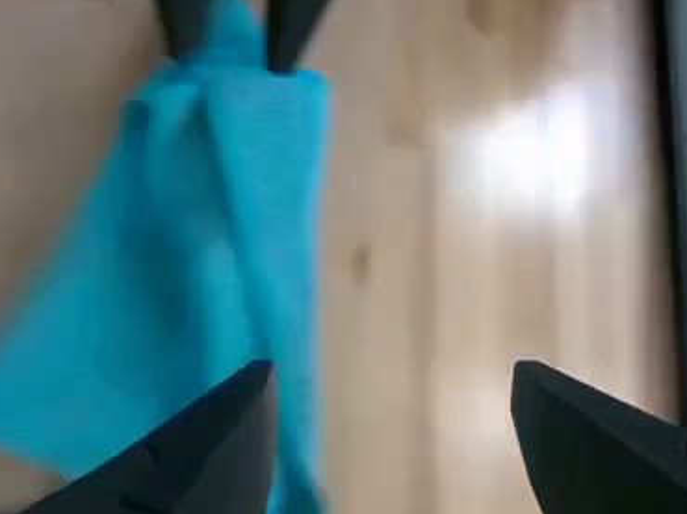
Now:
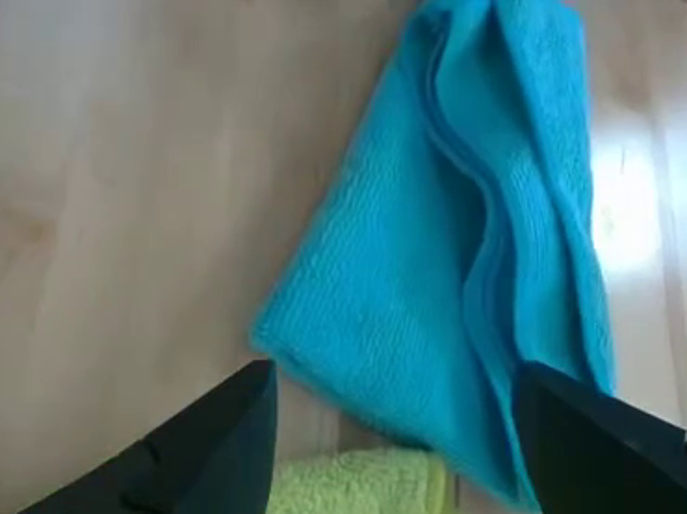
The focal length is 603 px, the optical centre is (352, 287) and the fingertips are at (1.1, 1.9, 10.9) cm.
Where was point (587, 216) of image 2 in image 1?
[302, 298]
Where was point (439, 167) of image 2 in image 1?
[153, 248]
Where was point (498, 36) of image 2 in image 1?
[206, 122]
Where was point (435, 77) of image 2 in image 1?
[142, 163]
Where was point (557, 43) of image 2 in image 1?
[281, 122]
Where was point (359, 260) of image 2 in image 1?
[66, 341]
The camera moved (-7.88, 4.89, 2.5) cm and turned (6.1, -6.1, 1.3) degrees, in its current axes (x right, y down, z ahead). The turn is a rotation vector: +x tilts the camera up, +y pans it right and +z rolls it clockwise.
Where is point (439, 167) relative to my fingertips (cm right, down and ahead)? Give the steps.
In image 1: (153, 248)
Lens distortion: small
Without the rotation = (153, 248) rotated by (-6.1, 6.1, -1.3) degrees = (222, 316)
Shift in x = 222 - 439 = -217 px
Pixels from centre = 222 - 352 = -130 px
Depth = (focal length · move right - pixels from centre · move ahead) / shift = (603 · (-7.88) - (-130) · 2.5) / (-217) = (-4751.64 - (-325)) / (-217) = -4426.64 / (-217) = 20.4 cm
Right of the camera = (x - centre x) · depth / focal length = (439 - 352) · 20.4 / 603 = 2.9 cm
Down from the camera = (y - centre y) · depth / focal length = (167 - 287) · 20.4 / 603 = -4.1 cm
From the fingertips = (right, down, depth) - fingertips = (2.9, -4.1, 20.4) - (1.1, 1.9, 10.9) = (1.8, -6.0, 9.5) cm
Would the fingertips close on that exact spot? no
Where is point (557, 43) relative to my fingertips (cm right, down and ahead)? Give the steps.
In image 1: (281, 122)
Lens distortion: small
Without the rotation = (281, 122) rotated by (-6.1, 6.1, -1.3) degrees = (344, 191)
Shift in x = 344 - 557 = -213 px
Pixels from centre = 344 - 352 = -8 px
Depth = (focal length · move right - pixels from centre · move ahead) / shift = (603 · (-7.88) - (-8) · 2.5) / (-213) = (-4751.64 - (-20)) / (-213) = -4731.64 / (-213) = 22.2 cm
Right of the camera = (x - centre x) · depth / focal length = (557 - 352) · 22.2 / 603 = 7.5 cm
Down from the camera = (y - centre y) · depth / focal length = (43 - 287) · 22.2 / 603 = -9.0 cm
From the fingertips = (right, down, depth) - fingertips = (7.5, -9.0, 22.2) - (1.1, 1.9, 10.9) = (6.4, -10.9, 11.3) cm
Would the fingertips close on that exact spot? no
